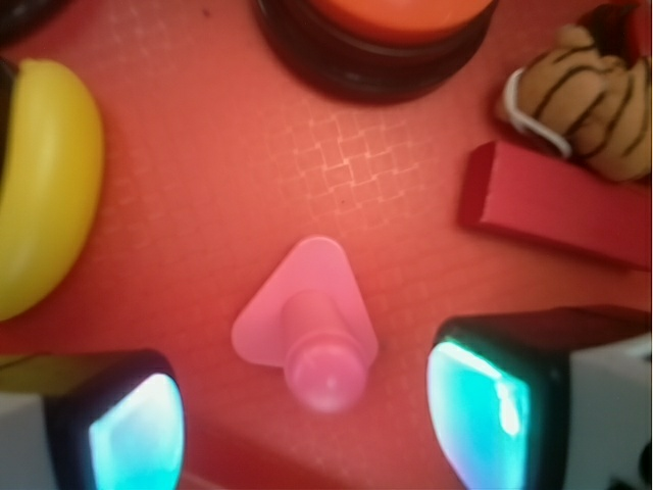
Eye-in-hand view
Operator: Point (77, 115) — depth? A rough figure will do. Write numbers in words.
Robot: ninety-seven millimetres
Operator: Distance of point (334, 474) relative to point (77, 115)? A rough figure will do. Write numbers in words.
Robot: one hundred fifty-four millimetres
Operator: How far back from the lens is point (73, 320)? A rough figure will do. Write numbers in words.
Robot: one hundred fifteen millimetres
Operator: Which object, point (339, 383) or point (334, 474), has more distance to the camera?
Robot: point (334, 474)
